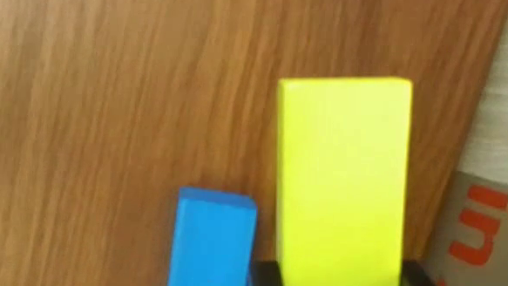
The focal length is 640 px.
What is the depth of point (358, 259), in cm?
15.8
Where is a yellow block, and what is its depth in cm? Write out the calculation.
Position in the image: (342, 114)
Endpoints: (277, 252), (401, 253)
Size in pixels = √((401 - 277)² + (253 - 252)²) = 124 px
True size ≈ 3.1 cm
Distance = focal length · true size / size in pixels = 640 · 3.1 / 124 = 16.0 cm
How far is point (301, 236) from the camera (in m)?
0.156
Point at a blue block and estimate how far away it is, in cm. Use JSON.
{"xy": [218, 214], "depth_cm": 22.5}
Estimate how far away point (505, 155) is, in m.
0.258
